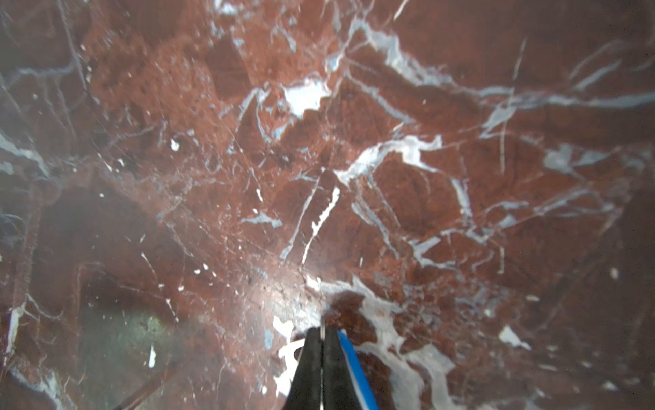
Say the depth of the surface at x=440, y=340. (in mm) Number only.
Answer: 89
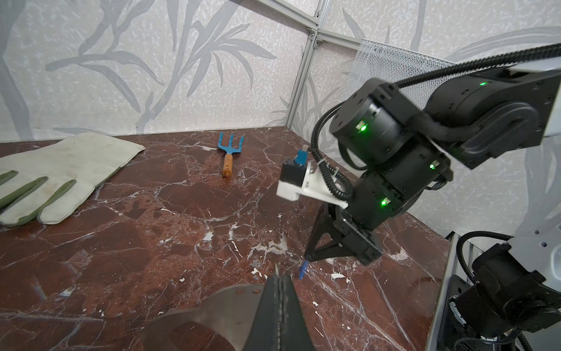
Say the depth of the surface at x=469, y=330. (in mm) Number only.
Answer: 335
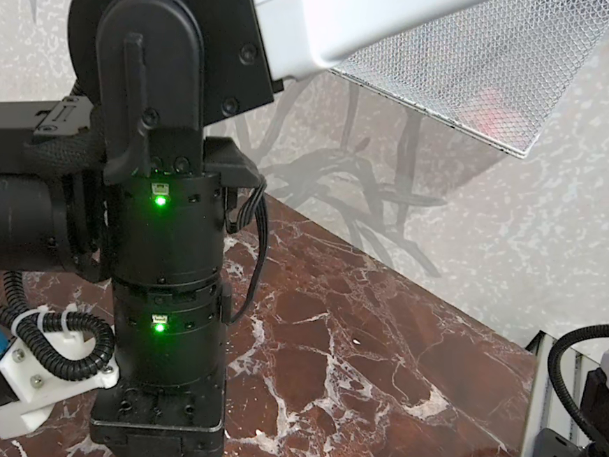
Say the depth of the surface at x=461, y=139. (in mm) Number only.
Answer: 706
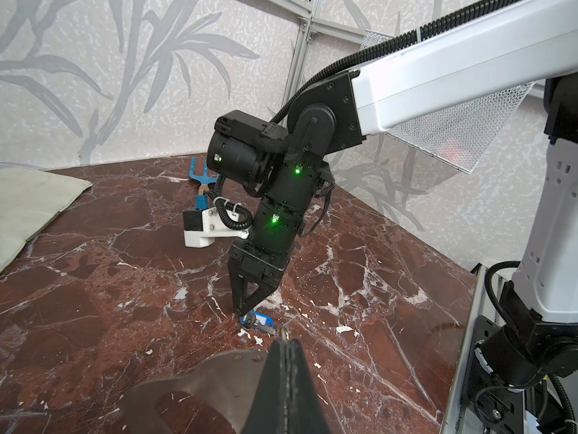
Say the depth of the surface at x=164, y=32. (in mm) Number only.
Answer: 525
